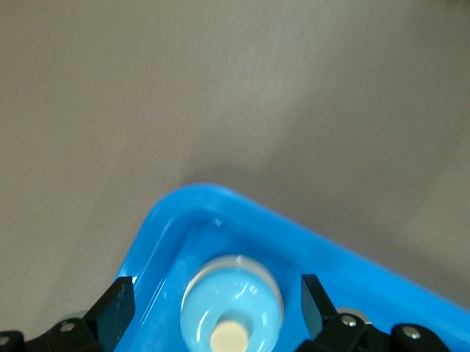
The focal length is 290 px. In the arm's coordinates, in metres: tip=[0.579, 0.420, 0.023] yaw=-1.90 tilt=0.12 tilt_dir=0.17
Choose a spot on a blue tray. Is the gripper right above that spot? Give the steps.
Blue tray: pixel (201, 223)
Spot straight below the gripper: (217, 280)
Gap right in the picture ~ -0.011 m
Gap up in the picture ~ 0.030 m
Picture right, in the arm's axes = (cos(yaw), sin(yaw)) = (cos(-1.90), sin(-1.90)) = (-0.323, -0.946)
Picture up, in the arm's axes = (-sin(yaw), cos(yaw)) = (0.946, -0.323)
Move = gap right * picture right + gap up * picture up = -0.011 * (-0.323, -0.946) + 0.030 * (0.946, -0.323) = (0.032, 0.001) m
Target = tip + move = (0.579, 0.420) + (0.032, 0.001) = (0.611, 0.421) m
Length of the move = sqrt(0.032**2 + 0.001**2) = 0.032 m
Lined up (within 0.02 m)? 0.032 >= 0.02, so no
